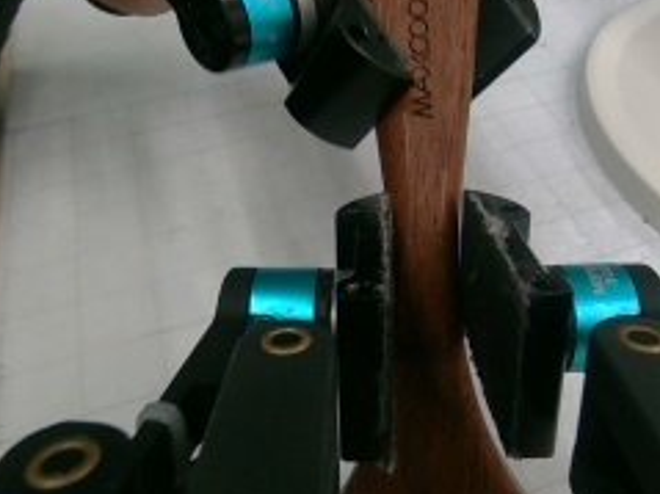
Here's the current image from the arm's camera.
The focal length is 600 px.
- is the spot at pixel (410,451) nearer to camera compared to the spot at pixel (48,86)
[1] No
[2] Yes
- [2]
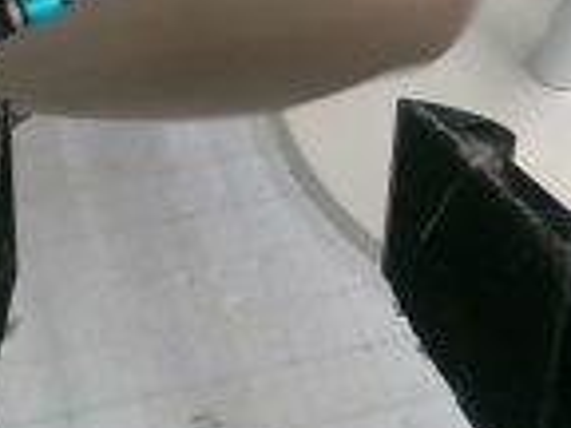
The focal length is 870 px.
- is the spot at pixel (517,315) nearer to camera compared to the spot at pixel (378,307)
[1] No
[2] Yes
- [2]
